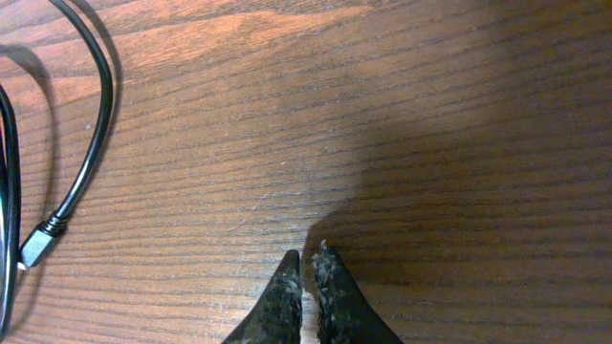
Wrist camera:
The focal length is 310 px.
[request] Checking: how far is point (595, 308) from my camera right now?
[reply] Somewhere near 7.5 centimeters.
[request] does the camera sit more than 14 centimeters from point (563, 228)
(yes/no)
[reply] no
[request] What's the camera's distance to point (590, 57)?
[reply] Depth: 7.6 centimeters.
